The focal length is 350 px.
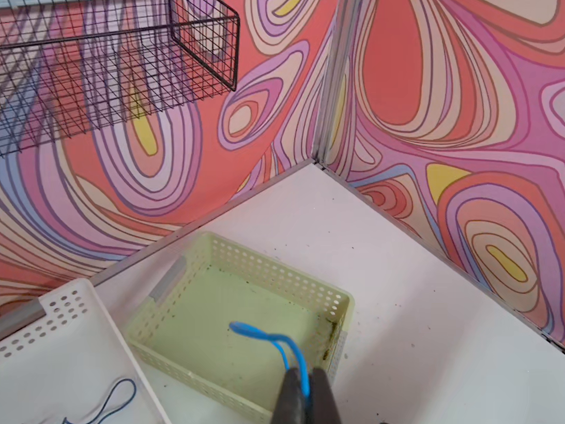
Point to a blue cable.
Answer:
(274, 338)

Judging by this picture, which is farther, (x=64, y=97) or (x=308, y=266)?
(x=308, y=266)

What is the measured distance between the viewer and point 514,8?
0.513 meters

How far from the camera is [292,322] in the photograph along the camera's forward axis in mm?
624

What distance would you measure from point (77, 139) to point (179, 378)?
361 mm

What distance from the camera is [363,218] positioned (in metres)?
0.818

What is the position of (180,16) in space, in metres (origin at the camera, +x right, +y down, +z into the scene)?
(-0.152, -0.277, 0.520)

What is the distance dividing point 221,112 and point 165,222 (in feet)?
0.798

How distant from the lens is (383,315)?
0.654 metres

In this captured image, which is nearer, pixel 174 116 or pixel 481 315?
pixel 174 116

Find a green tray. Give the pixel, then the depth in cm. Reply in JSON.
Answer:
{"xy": [232, 254], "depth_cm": 64.5}

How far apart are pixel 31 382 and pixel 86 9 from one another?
488 millimetres

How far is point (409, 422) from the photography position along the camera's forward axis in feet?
1.762

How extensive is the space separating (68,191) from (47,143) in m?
0.083

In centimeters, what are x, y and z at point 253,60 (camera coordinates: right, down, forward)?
(-5.5, -27.6, 66.3)

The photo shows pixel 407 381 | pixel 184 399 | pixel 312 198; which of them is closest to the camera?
pixel 184 399

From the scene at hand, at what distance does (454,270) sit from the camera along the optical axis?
73.9cm

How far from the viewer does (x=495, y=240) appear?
70.3 cm

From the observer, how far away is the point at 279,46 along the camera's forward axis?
68.5 cm
